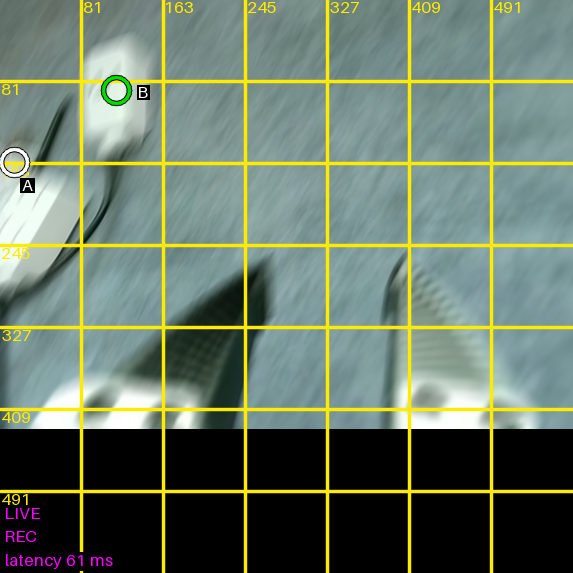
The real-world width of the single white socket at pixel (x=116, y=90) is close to 33 millimetres.
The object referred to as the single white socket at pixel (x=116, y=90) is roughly 56 millimetres long.
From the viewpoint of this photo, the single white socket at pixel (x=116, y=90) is 198 millimetres away.
